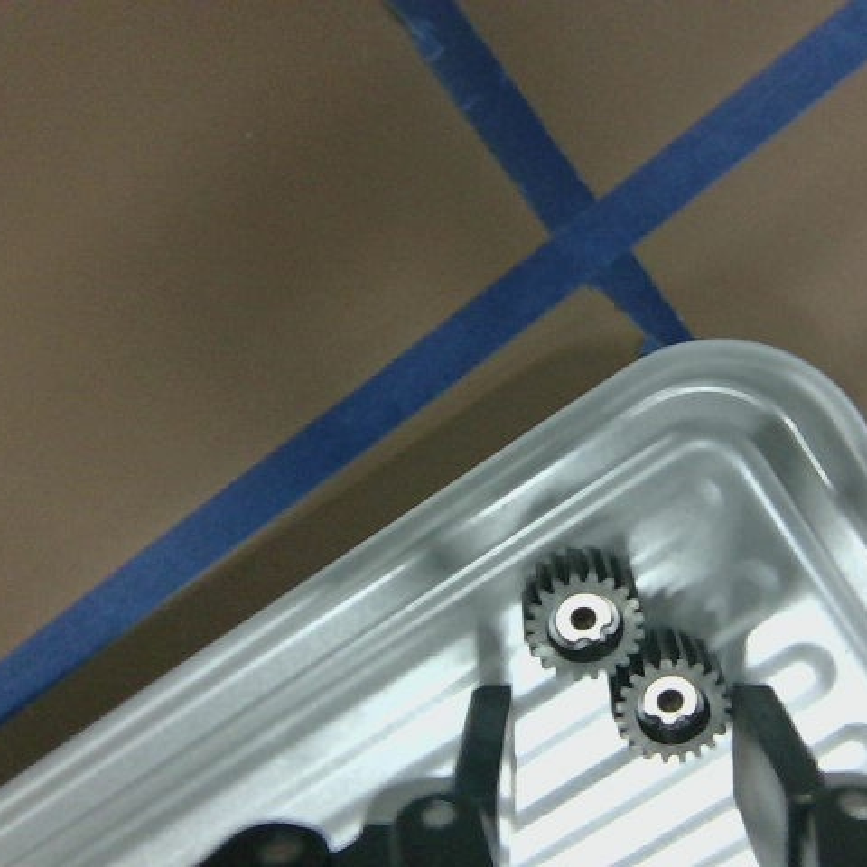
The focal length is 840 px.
width of the small dark toothed bearing gear @ (582, 605) (cm)?
roughly 2.0 centimetres
Report the depth value at the small dark toothed bearing gear @ (582, 605). (in cm)
roughly 14.6 centimetres
